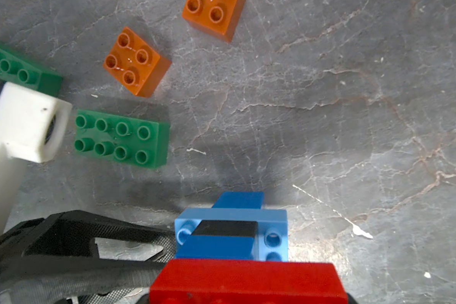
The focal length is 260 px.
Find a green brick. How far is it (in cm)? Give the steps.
Location: (129, 141)
Endpoints: (117, 162), (124, 117)
Span in pixels = sqrt((124 - 117)**2 + (162 - 117)**2) = 46 px
True span ~ 3.0 cm
Depth = focal length * true span / span in pixels = 260 * 3.0 / 46 = 17.0 cm
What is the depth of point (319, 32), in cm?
17.7
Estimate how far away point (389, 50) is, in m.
0.17
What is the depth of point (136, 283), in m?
0.12
